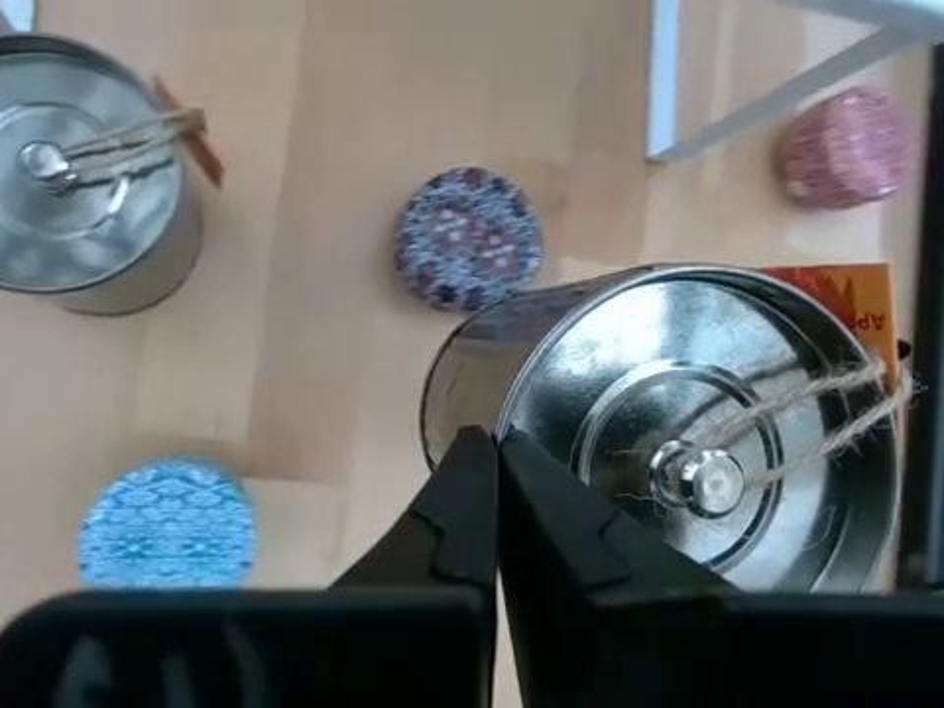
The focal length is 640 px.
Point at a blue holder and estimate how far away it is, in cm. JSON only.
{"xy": [166, 526], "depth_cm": 23.3}
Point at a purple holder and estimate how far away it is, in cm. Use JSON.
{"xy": [471, 238], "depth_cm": 26.7}
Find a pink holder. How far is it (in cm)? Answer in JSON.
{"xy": [846, 146], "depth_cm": 32.9}
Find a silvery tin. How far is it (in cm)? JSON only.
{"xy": [50, 172], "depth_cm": 17.9}
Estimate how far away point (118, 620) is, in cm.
3.4
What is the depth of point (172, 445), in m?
0.269
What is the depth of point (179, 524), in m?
0.234
